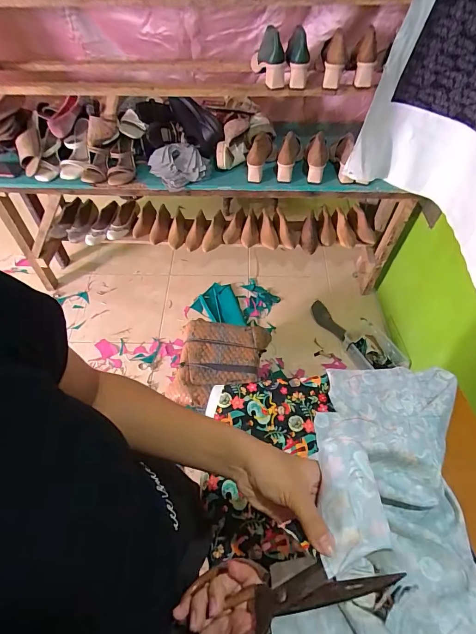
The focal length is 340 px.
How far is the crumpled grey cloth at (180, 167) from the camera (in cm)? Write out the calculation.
Endpoints: (148, 165), (211, 165)
True span ≈ 22.1 cm
Span in the image = 211 - 148 = 63 px
Depth = focal length × true span / span in the image = 340 × 22.1 / 63 = 119.3 cm
